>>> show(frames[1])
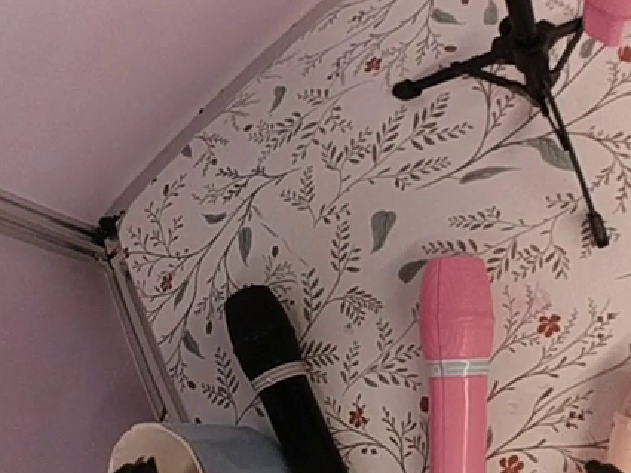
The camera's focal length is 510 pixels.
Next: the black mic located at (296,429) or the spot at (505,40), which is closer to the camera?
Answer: spot at (505,40)
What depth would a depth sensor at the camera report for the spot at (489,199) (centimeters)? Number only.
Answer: 32.2
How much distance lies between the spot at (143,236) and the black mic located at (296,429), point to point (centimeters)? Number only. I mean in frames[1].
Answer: 26.1
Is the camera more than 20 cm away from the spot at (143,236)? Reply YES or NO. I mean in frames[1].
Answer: YES.
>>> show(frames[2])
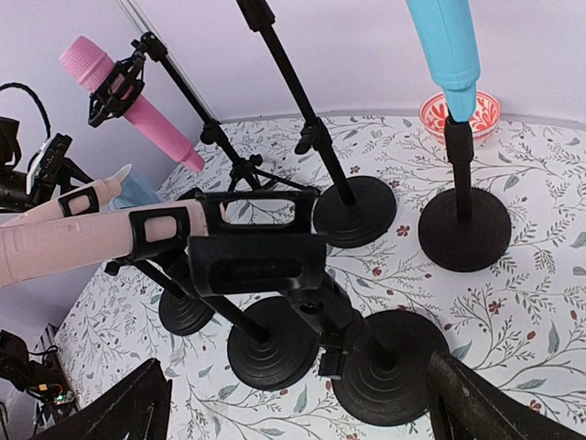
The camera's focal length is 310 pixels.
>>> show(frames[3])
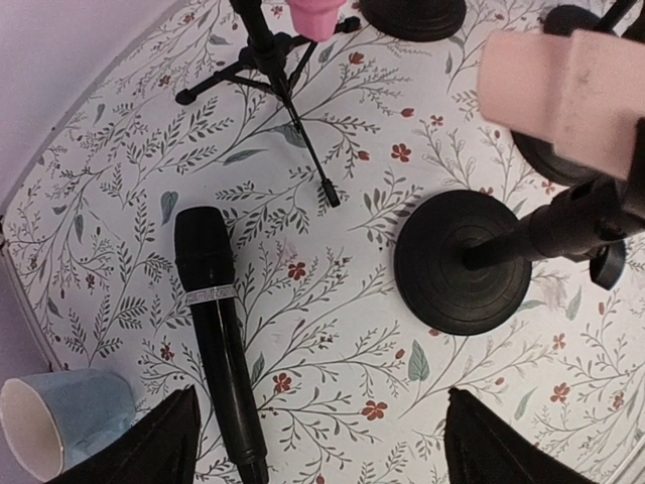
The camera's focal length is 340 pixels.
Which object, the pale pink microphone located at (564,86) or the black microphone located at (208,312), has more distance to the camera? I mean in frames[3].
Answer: black microphone
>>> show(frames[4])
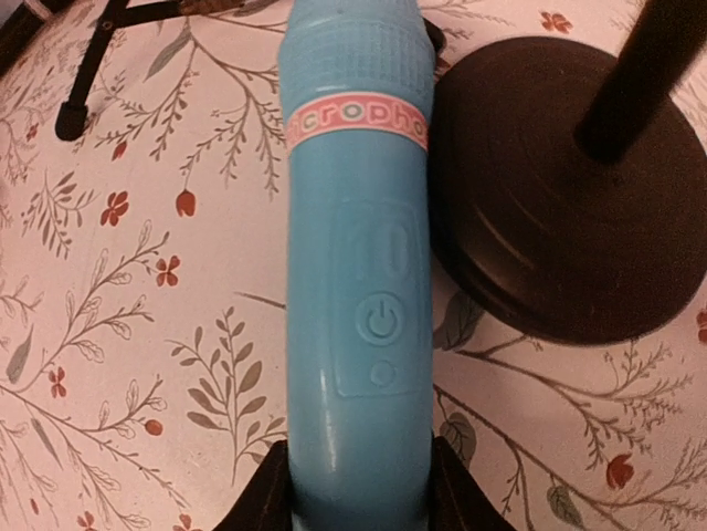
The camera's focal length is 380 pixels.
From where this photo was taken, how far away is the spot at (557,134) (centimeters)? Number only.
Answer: 9.7
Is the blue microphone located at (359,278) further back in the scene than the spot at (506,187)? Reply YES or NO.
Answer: NO.
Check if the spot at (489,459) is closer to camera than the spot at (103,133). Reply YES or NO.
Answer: YES.
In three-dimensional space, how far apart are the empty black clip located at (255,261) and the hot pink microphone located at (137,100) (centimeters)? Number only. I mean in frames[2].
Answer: 29.4
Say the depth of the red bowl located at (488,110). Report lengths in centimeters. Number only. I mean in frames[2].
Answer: 36.0
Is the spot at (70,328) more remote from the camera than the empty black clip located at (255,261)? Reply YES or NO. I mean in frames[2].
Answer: YES.
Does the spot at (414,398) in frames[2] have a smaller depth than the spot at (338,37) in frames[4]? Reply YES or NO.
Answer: NO.
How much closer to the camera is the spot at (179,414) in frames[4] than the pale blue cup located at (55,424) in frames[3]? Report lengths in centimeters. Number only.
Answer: 5.0
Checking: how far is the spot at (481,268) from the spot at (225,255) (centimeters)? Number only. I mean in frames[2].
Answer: 28.4
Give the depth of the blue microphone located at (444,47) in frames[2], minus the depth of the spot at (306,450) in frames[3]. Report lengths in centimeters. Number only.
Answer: -11.1
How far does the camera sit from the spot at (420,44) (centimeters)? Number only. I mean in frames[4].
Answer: 8.9
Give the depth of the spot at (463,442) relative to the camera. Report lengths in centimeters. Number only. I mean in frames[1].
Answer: 25.5
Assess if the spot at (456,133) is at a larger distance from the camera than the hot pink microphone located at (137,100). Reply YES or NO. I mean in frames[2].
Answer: NO.
